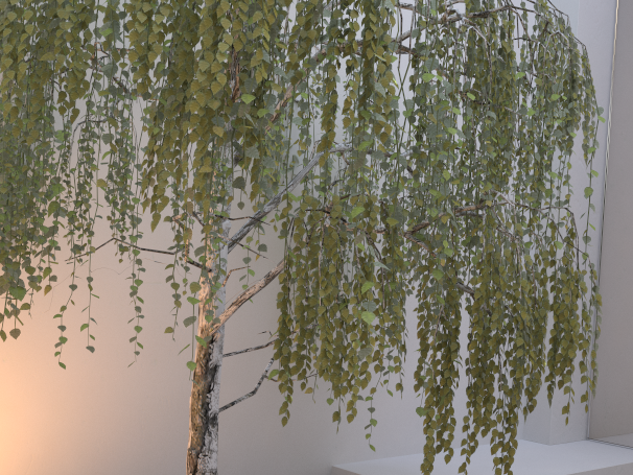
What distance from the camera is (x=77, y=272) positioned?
317 centimetres

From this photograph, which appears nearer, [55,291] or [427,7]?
[427,7]

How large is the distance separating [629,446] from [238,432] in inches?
77.0

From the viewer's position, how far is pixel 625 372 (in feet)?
13.7

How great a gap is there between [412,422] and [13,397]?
167cm

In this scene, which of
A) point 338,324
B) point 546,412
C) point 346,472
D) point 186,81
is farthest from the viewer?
point 546,412

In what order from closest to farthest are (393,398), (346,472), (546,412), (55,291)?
(55,291) → (346,472) → (393,398) → (546,412)

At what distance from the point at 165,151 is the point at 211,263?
0.94 m

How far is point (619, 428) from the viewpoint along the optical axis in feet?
13.7

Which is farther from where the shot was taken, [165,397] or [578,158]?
[578,158]

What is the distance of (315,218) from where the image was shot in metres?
2.16

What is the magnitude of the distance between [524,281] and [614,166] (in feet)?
8.31

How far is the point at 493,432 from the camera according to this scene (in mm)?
2170

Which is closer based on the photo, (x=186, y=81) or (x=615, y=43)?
(x=186, y=81)

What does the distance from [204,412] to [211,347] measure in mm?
201

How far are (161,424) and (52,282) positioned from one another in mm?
632

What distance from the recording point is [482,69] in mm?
2547

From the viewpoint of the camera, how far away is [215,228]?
9.16 feet

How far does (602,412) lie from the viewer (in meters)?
4.27

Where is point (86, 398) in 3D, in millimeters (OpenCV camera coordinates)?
(-749, 548, 3174)

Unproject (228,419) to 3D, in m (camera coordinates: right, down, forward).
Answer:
(-0.32, 0.69, 3.45)

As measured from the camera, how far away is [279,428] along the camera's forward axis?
357 centimetres

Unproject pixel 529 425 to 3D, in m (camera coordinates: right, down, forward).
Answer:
(1.08, 0.95, 4.31)
